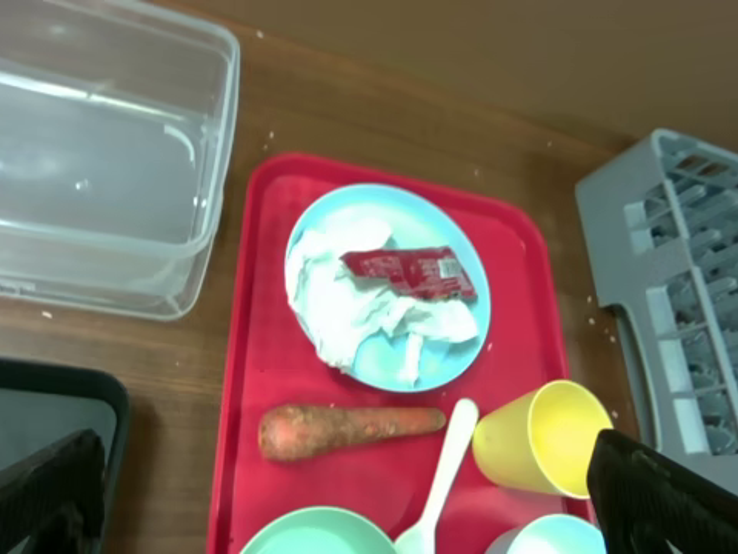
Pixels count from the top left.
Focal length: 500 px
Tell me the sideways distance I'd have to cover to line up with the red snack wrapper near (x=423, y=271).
2.3 inches to the right

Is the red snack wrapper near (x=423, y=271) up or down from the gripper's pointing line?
down

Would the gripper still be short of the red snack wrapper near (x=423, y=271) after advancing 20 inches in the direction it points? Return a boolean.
false

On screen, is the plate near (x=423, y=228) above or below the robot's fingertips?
above

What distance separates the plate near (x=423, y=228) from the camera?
roughly 18.2 inches

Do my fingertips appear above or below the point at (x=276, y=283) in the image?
below

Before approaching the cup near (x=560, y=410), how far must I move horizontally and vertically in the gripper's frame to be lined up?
6.1 inches to the right / 7.0 inches down

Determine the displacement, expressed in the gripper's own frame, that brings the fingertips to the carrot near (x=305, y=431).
1.2 inches to the left / 6.3 inches down / 7.0 inches forward

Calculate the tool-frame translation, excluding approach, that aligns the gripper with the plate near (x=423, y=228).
2.6 inches to the right / 3.5 inches down

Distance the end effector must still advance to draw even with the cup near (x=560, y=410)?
roughly 8.6 inches

